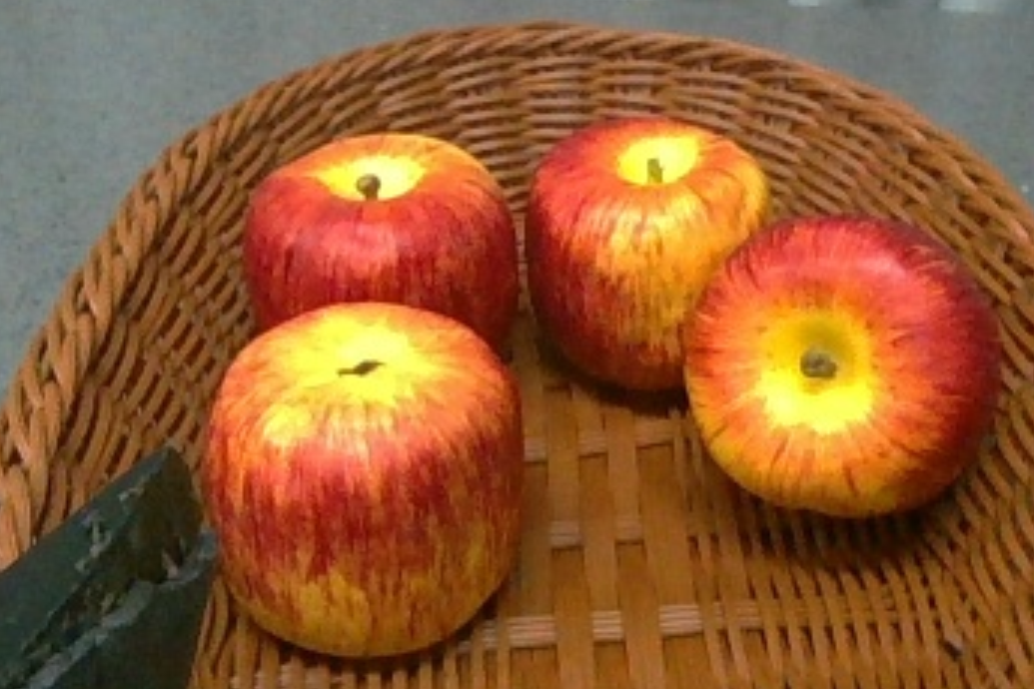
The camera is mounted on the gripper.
[request] Left or right: which direction should I push the streaked apple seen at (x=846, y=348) to widen its gap from the photo's centre line?
[reply] Right
[request] If a crop mistakenly cut the streaked apple out of the photo, which half was removed, right or left?
[reply] Right
